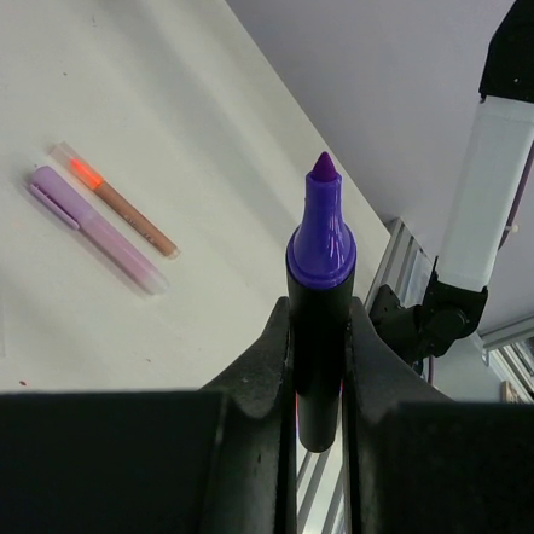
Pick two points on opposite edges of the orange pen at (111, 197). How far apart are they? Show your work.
True size ~ 11.9 cm
Edge pixels: (55, 146), (175, 256)
Size in the image = sqrt((175 - 55)**2 + (256 - 146)**2) = 163 px
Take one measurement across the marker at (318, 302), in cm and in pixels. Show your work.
True size ~ 1.4 cm
Edge pixels: (290, 302), (349, 302)
Size in the image = 349 - 290 = 59 px
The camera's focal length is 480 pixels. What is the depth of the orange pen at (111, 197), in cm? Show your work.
Depth = focal length * true size / size in the image = 480 * 11.9 / 163 = 35.0 cm
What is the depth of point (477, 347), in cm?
86.8
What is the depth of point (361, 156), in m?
0.801
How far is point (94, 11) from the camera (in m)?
0.449
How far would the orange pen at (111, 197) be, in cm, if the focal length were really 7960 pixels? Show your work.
Depth = focal length * true size / size in the image = 7960 * 11.9 / 163 = 581.1 cm
